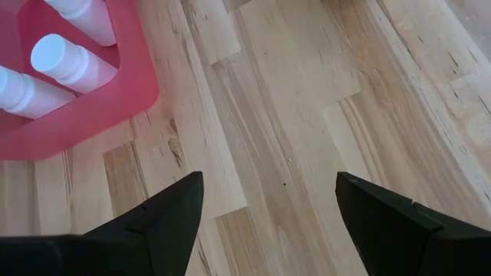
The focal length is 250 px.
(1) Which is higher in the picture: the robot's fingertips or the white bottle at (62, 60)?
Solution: the white bottle at (62, 60)
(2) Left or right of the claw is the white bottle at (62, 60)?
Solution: left
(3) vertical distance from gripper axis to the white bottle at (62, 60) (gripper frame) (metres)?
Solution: up: 0.045m
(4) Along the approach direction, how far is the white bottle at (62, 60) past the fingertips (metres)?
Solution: approximately 0.124m
